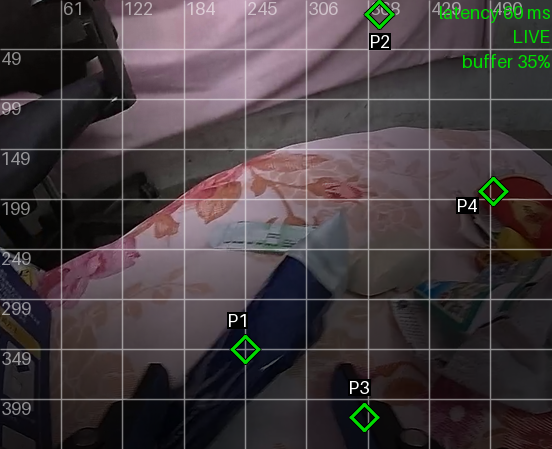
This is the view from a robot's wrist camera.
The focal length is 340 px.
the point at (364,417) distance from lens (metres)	0.081
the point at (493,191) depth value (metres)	0.221
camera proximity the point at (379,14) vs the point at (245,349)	point at (245,349)
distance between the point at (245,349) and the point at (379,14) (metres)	1.076
